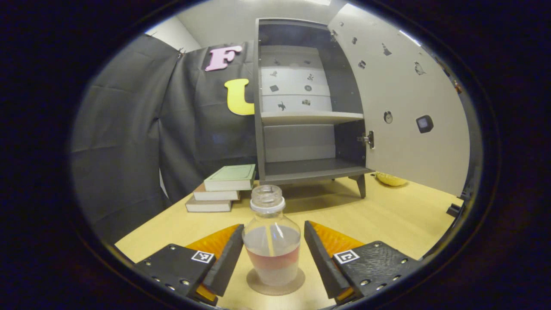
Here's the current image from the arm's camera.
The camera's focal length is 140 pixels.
Query: depth of the spot at pixel <160, 151>
Measure in millimeters.
Result: 724
Query: The spot at pixel <277, 133> is how far from the spot at pixel <308, 176>, in millimeters?
Result: 333
Query: Of the two, the spot at pixel <208, 178> and the spot at pixel <308, 176>, which is closest to the camera?
Result: spot at pixel <308, 176>
Query: Farther one, the spot at pixel <255, 237> or the spot at pixel <192, 208>?
Result: spot at pixel <192, 208>
Query: Range to the spot at pixel <277, 133>, in millimeters?
Result: 647
